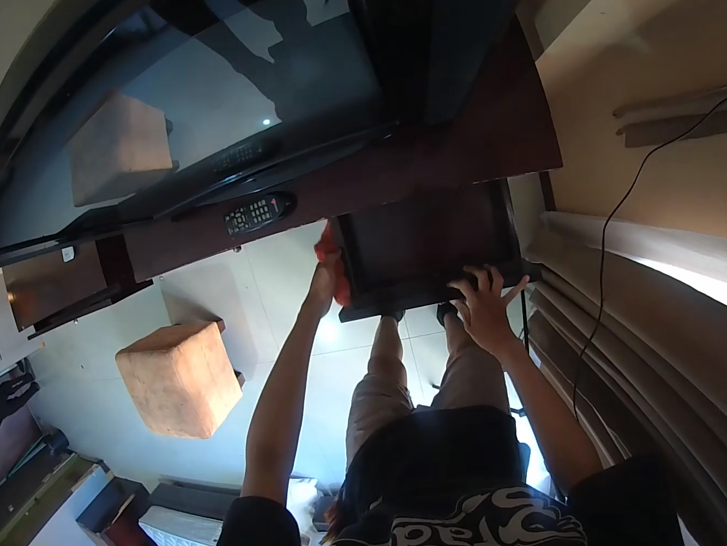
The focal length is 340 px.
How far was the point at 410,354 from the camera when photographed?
4.542 feet

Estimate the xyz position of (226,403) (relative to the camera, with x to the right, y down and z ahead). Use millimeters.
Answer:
(-614, 560, 1308)

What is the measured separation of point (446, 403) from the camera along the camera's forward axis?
2.224 ft

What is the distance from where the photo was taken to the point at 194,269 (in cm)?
145.7

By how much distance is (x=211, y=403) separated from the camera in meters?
1.21

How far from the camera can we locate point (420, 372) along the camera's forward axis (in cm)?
137.8

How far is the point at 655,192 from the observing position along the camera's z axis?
0.49 metres

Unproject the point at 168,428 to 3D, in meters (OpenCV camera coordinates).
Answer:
(-0.862, 0.652, 1.165)

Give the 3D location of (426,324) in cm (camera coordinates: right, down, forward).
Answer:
(25.2, 20.9, 133.0)

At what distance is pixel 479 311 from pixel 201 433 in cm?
117.3

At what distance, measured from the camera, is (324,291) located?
1.854 feet

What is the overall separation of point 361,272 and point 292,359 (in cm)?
29.1

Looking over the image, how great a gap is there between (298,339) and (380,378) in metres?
0.32

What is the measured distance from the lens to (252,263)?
4.577 ft

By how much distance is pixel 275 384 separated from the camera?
0.45m

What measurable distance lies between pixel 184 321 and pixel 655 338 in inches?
74.50

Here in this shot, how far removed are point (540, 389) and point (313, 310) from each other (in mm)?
383

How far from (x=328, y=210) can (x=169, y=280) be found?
1.34 m
